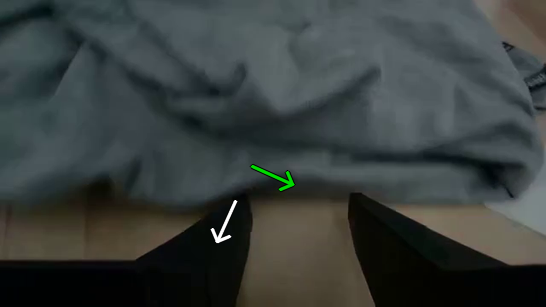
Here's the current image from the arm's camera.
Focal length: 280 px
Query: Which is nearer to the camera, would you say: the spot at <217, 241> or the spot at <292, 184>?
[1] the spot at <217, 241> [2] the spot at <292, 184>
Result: [1] the spot at <217, 241>
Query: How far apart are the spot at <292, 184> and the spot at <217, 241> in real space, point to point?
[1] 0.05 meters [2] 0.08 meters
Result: [1] 0.05 meters
